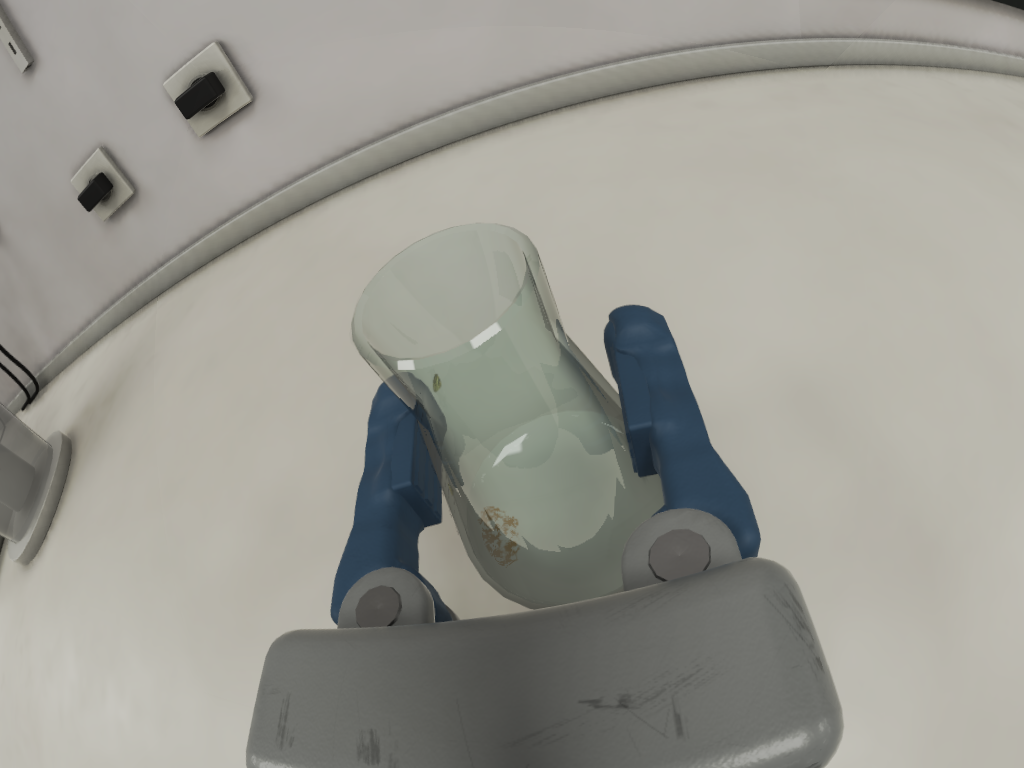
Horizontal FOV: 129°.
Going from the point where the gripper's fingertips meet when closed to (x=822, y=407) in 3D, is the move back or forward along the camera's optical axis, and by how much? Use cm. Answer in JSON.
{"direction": "forward", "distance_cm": 4.3}

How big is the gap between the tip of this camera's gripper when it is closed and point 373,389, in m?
0.157

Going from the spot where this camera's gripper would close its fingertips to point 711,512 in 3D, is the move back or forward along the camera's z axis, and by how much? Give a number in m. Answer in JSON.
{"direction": "back", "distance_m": 0.057}

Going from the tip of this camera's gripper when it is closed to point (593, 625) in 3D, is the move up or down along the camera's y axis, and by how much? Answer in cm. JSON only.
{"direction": "down", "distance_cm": 2.8}

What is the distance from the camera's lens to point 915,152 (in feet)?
0.764

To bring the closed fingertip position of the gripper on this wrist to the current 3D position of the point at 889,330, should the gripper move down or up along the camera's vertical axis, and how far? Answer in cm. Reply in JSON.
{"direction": "up", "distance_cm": 2.4}

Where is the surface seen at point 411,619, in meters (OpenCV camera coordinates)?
(-0.016, 0.038, 0.066)

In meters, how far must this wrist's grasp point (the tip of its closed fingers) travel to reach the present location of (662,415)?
0.048

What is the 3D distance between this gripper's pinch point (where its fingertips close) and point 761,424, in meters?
0.116

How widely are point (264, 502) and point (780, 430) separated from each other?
27.1 centimetres

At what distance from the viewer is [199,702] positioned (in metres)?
0.168

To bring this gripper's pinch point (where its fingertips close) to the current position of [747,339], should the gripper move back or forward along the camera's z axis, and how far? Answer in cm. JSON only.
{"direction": "forward", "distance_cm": 7.5}

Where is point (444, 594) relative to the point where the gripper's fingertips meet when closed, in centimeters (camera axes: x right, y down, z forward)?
(-3.0, 9.0, 5.2)

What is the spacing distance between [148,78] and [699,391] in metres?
0.604

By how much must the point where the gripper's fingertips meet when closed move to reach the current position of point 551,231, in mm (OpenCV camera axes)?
(24, -99, 167)

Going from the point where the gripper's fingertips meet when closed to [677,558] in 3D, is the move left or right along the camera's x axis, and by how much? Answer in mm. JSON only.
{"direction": "right", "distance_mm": 22}

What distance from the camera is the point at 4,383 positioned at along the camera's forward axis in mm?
627

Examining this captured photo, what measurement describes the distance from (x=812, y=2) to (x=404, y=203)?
0.509 m

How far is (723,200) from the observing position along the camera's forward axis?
25.9cm

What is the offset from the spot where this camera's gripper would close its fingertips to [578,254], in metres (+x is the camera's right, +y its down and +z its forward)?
(0.038, -0.077, 0.145)
